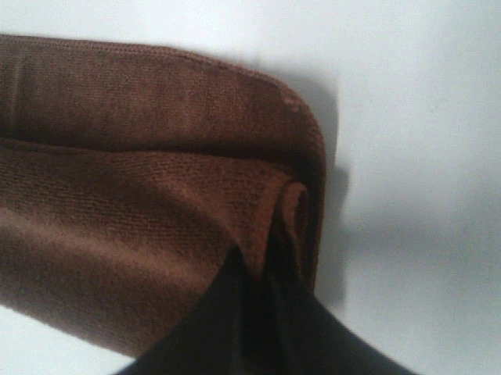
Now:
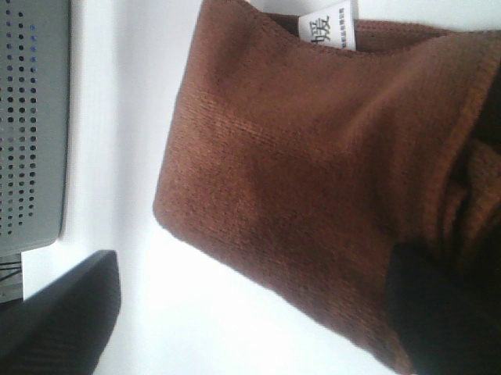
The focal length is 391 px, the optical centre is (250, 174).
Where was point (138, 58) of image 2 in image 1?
out of view
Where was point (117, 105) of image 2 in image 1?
out of view
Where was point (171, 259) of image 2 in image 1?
out of view
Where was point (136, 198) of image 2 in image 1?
out of view
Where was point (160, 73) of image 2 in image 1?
out of view
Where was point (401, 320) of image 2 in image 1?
on the gripper
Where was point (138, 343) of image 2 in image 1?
out of view
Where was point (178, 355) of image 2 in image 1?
out of view
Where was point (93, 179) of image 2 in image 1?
out of view
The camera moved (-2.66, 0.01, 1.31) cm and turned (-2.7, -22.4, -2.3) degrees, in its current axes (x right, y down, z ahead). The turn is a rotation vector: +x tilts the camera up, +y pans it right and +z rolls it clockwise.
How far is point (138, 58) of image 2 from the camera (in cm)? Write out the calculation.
Match in image 1: out of view, so can't triangulate
Depth by eye ≈ 25.6 cm
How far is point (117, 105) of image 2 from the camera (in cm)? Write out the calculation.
Match in image 1: out of view, so can't triangulate
Depth by eye ≈ 27.9 cm
